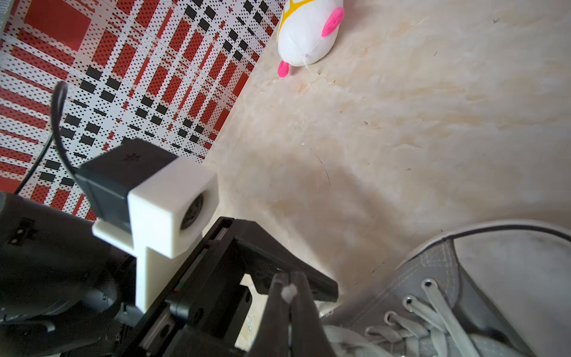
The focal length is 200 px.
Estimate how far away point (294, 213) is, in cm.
28.0
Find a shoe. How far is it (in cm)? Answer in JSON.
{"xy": [476, 305], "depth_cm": 11.3}
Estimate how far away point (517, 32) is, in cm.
17.5
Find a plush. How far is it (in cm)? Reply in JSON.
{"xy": [308, 26], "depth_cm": 29.4}
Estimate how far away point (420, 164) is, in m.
0.193
